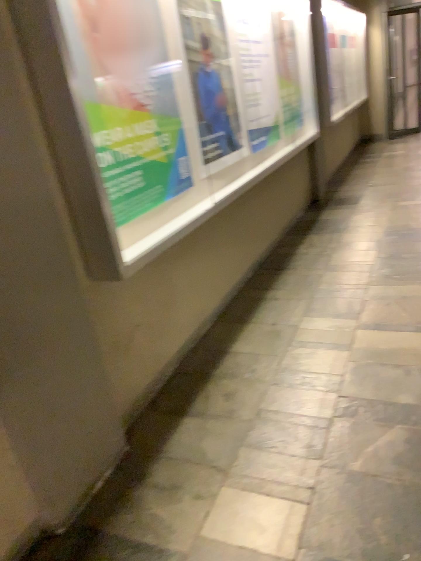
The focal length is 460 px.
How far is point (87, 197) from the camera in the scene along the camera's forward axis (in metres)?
1.79

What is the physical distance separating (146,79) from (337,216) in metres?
3.02

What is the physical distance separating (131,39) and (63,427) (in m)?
1.67

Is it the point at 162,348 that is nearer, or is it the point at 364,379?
the point at 364,379

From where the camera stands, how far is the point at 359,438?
186cm

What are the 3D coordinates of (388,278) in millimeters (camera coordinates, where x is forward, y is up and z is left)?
(3182, -27, -1224)

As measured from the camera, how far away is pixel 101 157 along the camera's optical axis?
72.0 inches

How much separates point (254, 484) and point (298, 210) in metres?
3.49

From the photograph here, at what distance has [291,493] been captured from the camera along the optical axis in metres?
1.67

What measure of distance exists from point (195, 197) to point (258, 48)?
169 centimetres

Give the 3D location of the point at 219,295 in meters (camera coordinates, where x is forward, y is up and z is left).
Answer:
(3.10, -0.14, -0.07)

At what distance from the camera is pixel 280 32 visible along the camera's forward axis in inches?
162

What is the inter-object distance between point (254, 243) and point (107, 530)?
247 cm

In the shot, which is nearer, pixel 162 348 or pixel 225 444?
pixel 225 444

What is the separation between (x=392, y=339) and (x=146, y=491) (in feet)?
4.85

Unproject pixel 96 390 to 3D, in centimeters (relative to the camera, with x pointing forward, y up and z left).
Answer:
(184, -46, 45)

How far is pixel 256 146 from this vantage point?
143 inches

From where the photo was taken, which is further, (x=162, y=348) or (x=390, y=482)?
(x=162, y=348)

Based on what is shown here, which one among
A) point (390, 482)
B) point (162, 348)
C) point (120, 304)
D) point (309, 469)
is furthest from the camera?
point (162, 348)

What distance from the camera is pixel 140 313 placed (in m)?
2.24

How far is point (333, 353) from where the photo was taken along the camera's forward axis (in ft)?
8.09

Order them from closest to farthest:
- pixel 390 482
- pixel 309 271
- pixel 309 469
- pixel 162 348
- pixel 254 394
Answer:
pixel 390 482 < pixel 309 469 < pixel 254 394 < pixel 162 348 < pixel 309 271

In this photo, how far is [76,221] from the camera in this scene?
1838mm
